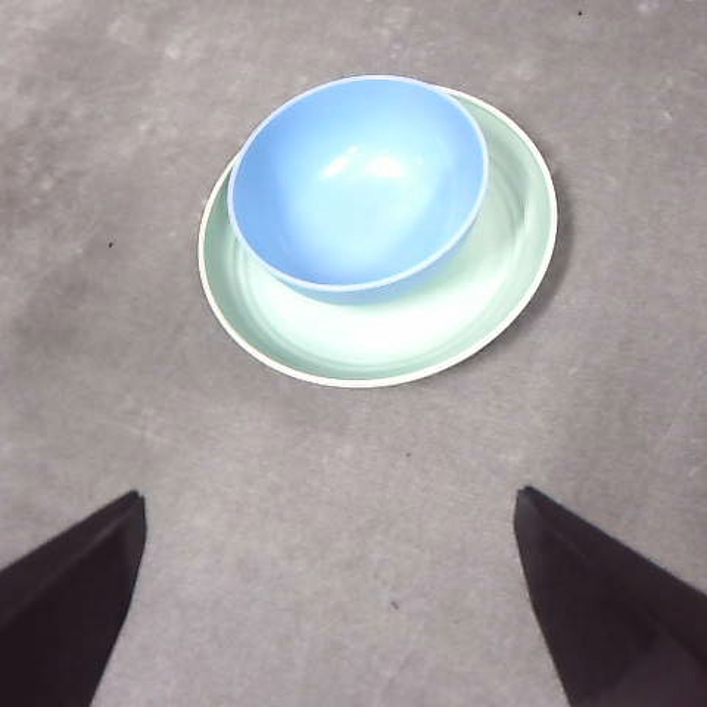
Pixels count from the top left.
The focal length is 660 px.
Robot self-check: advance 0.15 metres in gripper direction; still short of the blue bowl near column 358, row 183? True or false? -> true
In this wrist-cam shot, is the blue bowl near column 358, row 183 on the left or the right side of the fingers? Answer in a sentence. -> Measured against the claw, the blue bowl near column 358, row 183 lies right.
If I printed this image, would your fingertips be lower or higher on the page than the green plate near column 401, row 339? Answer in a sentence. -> In the image, the fingertips appear lower than the green plate near column 401, row 339.
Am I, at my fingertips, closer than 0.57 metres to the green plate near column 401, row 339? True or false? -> true
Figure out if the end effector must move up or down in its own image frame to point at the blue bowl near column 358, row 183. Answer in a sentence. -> In this camera frame, the fingers aim at the blue bowl near column 358, row 183 once they move up.
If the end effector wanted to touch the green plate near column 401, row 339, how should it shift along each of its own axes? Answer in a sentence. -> Measured from the fingertips in the gripper frame, the green plate near column 401, row 339 lies 0.038 metres to the right, 0.052 metres down and 0.233 metres forward.
